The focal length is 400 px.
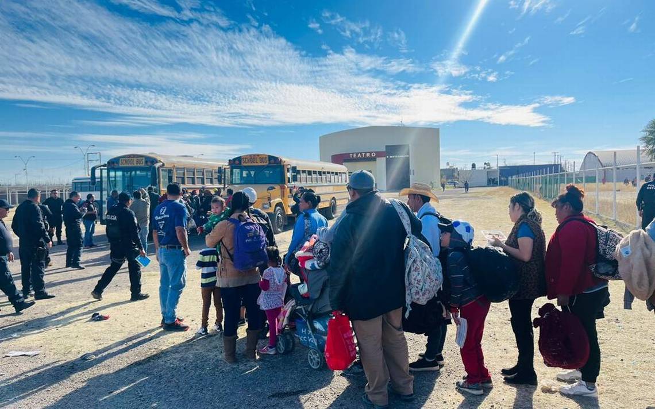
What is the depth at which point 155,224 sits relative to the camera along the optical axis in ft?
18.4

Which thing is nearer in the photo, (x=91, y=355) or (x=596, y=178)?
(x=91, y=355)

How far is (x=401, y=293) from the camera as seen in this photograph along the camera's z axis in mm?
3412

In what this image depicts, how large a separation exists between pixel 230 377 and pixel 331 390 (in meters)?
1.09

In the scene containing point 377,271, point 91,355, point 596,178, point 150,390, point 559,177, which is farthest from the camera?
point 559,177

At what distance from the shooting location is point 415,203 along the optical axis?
4.34 metres

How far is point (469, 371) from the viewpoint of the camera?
3.65 metres

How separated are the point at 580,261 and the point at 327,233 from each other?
2.10m

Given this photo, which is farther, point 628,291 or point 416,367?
point 416,367

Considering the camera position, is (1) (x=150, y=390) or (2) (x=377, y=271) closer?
(2) (x=377, y=271)

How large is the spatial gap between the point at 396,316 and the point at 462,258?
2.54 feet

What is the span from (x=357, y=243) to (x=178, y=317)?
3.69m

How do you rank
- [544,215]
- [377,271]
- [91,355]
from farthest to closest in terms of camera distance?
1. [544,215]
2. [91,355]
3. [377,271]

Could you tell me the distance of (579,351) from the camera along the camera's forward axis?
3.33m

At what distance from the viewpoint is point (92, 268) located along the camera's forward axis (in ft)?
32.3

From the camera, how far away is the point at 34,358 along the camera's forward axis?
4.75 m

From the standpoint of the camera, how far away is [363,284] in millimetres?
3270

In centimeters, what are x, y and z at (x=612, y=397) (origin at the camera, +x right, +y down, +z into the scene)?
(244, 165, 345)

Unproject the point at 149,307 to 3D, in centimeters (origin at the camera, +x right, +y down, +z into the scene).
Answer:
(-289, 168, 655)

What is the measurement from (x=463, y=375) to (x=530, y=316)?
906 mm

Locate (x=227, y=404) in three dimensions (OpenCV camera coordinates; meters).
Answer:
(-0.90, 1.80, 3.62)

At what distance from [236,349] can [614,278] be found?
3.92 meters

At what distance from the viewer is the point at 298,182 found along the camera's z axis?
15914 mm
